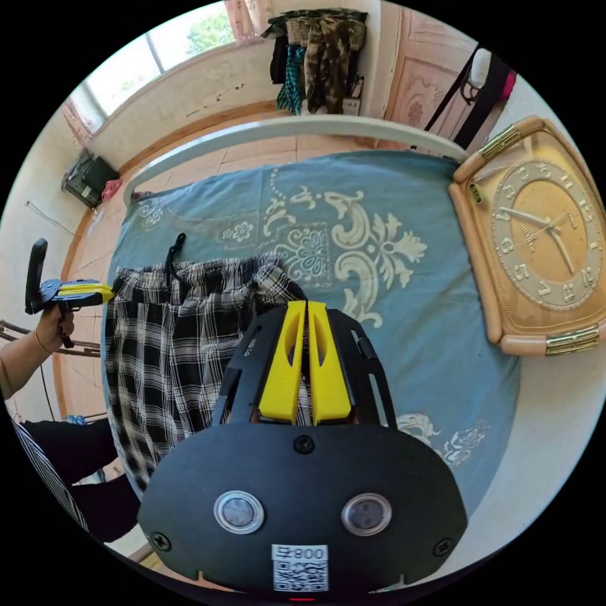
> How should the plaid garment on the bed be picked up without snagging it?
Grip it gently by the waistband and lift it slowly so the fabric doesn't catch or stretch.
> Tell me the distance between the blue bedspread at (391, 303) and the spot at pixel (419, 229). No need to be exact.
approximately 143 millimeters
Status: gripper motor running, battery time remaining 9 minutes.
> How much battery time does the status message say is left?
The status message says 9 minutes of battery time remain.
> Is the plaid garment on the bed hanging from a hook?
No, it's lying flat.
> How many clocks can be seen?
One clock.
